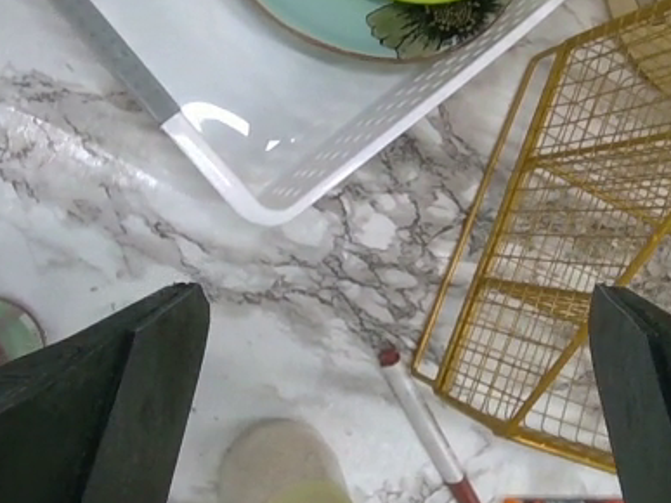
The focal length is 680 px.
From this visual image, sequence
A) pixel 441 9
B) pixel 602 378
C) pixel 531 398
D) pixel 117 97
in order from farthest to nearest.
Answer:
pixel 441 9 > pixel 117 97 > pixel 531 398 > pixel 602 378

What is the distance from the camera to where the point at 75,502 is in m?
0.100

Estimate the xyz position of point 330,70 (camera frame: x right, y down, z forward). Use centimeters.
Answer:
(-0.3, -10.3, 38.7)

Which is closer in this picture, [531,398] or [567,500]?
[531,398]

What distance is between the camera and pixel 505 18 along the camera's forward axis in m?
0.376

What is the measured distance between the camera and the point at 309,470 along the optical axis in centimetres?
33.3

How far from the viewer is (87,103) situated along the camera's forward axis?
14.14 inches

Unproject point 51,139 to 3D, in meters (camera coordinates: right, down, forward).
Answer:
(-0.140, -0.056, 0.356)

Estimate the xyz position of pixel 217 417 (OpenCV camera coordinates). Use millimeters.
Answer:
(-63, 89, 385)

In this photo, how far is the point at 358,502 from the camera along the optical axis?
0.408 meters

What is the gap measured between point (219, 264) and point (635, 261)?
0.219m

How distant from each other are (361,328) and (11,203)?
0.633 ft

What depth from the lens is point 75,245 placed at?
1.188 feet

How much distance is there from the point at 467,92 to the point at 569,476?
26.3cm

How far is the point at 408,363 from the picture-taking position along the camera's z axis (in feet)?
1.348

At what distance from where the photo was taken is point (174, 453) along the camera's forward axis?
0.137 metres

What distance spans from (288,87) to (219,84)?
37 mm

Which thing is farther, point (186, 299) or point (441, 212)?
point (441, 212)

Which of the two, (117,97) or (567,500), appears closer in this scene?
(117,97)

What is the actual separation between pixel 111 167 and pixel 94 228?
3.2cm

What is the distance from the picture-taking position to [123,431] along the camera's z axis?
0.115 m

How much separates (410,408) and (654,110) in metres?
0.265

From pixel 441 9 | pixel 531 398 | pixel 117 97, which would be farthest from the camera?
pixel 441 9
